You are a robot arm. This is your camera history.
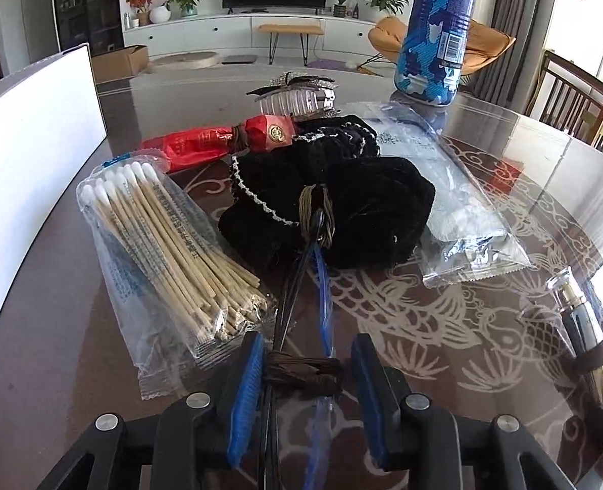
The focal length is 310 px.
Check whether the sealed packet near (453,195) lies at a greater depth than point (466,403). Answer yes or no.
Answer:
yes
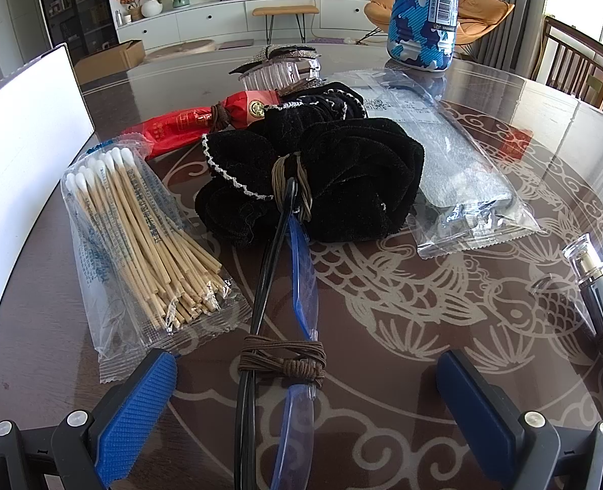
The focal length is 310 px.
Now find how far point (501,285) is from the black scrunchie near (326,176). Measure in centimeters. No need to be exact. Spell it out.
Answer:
ten centimetres
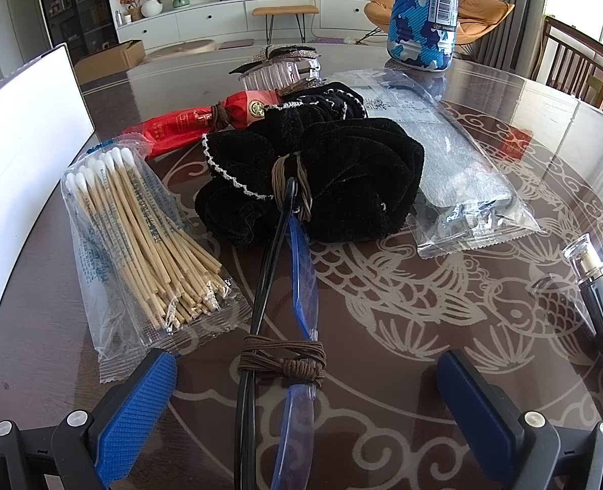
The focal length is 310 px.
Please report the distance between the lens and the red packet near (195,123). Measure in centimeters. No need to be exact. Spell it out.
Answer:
eighteen centimetres
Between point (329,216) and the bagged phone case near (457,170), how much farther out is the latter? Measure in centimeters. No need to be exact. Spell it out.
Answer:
four centimetres
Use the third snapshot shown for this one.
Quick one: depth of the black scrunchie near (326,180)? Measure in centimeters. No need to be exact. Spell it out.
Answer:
eleven centimetres
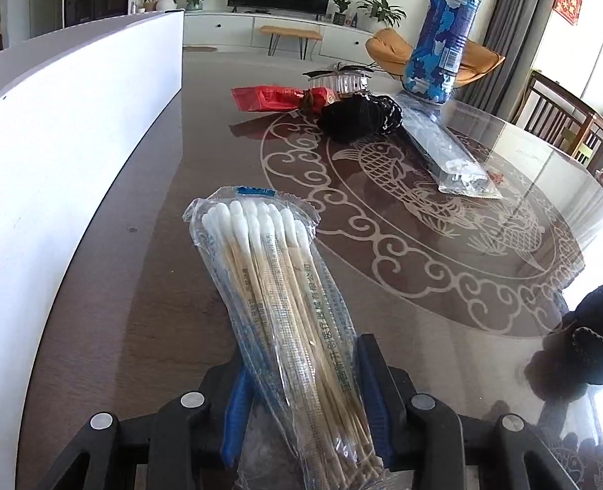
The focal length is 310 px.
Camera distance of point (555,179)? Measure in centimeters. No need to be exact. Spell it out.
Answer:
thirty-nine centimetres
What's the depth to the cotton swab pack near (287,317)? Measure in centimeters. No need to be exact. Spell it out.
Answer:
ten centimetres
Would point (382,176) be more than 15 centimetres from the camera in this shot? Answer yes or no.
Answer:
yes
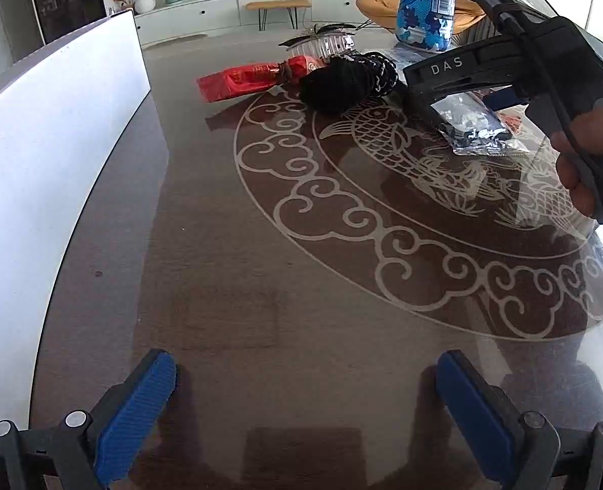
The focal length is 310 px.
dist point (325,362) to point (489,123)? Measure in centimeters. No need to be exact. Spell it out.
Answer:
twenty-four centimetres
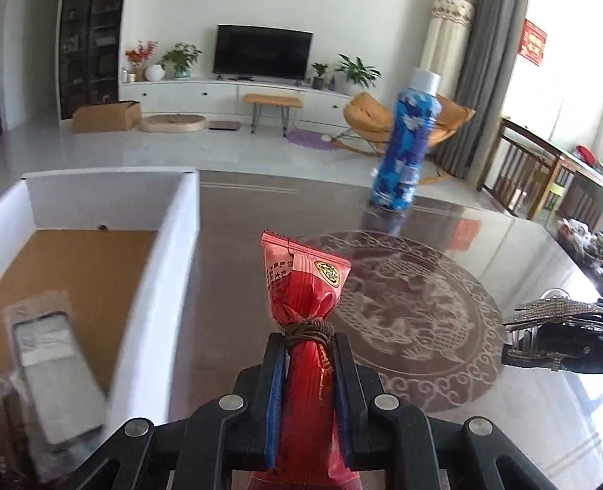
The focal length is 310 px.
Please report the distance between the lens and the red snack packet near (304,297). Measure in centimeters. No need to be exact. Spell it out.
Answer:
thirteen centimetres
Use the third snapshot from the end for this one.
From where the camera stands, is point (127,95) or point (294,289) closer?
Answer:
point (294,289)
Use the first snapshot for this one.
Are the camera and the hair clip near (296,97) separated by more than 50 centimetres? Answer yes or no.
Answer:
no
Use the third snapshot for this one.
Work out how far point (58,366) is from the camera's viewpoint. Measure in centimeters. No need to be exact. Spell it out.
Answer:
ten centimetres
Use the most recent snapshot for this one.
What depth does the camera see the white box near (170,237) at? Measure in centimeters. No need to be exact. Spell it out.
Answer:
twenty-eight centimetres
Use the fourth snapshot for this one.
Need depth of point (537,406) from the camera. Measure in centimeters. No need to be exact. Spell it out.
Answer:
twelve centimetres
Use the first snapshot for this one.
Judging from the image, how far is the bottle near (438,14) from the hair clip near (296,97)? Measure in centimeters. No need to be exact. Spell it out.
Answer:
twenty-two centimetres
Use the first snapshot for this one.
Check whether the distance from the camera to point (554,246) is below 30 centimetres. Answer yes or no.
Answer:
yes
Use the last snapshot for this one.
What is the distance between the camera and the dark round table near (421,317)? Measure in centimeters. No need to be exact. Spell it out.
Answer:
forty centimetres
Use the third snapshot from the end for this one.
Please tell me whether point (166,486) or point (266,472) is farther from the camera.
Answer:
point (266,472)
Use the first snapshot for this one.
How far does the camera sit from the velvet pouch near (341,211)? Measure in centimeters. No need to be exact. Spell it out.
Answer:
thirteen centimetres
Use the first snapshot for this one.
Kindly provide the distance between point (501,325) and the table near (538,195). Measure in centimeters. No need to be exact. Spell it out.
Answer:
eighteen centimetres
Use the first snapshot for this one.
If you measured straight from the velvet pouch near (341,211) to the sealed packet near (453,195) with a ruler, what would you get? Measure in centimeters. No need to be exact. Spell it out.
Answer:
ten centimetres
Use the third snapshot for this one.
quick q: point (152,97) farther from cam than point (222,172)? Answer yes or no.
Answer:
yes
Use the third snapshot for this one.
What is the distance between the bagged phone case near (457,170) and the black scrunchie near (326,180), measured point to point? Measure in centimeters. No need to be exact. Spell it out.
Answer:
ten centimetres
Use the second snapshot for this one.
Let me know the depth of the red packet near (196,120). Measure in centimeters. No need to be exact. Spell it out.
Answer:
eighteen centimetres
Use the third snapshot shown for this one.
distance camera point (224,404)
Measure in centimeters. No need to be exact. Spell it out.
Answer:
ten centimetres
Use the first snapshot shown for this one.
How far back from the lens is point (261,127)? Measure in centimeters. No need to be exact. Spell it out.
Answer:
twenty centimetres
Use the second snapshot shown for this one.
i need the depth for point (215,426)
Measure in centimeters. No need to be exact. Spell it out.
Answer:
nine centimetres
